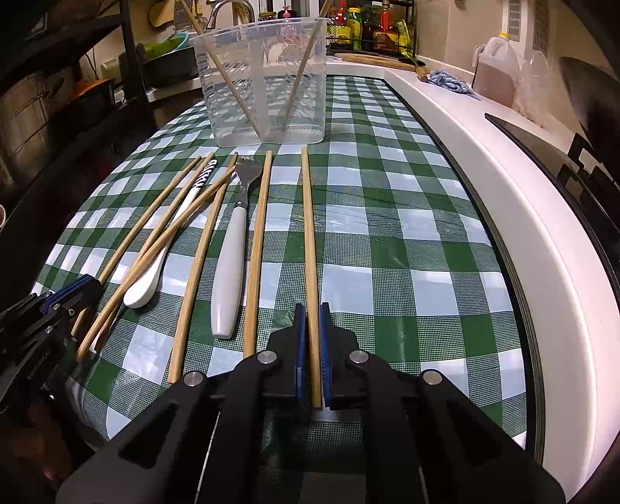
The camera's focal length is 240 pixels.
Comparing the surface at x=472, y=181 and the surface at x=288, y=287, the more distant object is the surface at x=472, y=181.
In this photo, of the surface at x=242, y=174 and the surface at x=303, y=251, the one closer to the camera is the surface at x=303, y=251.
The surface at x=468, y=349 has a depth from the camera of 10.9 cm.
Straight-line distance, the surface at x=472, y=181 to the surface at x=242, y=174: 21.9 cm.
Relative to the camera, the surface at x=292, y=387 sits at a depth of 6.8 cm.
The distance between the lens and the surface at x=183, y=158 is 25.7 cm.
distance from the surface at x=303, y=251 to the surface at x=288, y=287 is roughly 2.9 cm
